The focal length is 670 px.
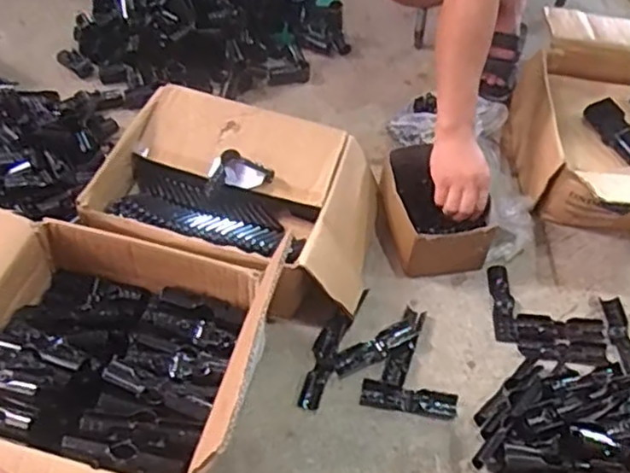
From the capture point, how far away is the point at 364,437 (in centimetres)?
86.9

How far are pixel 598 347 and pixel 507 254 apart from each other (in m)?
0.193

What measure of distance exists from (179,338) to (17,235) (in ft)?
0.823

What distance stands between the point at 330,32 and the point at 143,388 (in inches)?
35.01

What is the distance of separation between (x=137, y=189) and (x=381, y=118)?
49.4 centimetres

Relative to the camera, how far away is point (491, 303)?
3.312 feet

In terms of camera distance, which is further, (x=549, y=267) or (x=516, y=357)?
(x=549, y=267)

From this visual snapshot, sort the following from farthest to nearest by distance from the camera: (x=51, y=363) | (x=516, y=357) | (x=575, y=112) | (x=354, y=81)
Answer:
(x=354, y=81) > (x=575, y=112) > (x=516, y=357) > (x=51, y=363)

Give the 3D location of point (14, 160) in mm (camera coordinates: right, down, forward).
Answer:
(-462, -116, 1027)

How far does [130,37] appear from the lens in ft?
4.052

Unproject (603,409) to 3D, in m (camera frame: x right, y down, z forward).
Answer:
(0.383, 0.230, 0.885)

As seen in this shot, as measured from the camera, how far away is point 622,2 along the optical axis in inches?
62.15

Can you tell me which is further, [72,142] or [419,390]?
[72,142]

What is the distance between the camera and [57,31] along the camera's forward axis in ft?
4.317

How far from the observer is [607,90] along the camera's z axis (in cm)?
122.6

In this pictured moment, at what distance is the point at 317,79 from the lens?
4.336 ft

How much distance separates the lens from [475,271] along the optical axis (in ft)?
3.417

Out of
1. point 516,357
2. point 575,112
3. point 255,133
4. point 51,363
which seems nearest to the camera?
point 51,363

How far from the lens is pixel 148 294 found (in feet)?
3.120

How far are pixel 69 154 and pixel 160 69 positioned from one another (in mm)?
272

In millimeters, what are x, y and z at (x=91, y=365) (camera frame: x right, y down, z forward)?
(-282, 164, 844)

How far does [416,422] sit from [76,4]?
1.068m

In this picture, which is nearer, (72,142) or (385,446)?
(385,446)
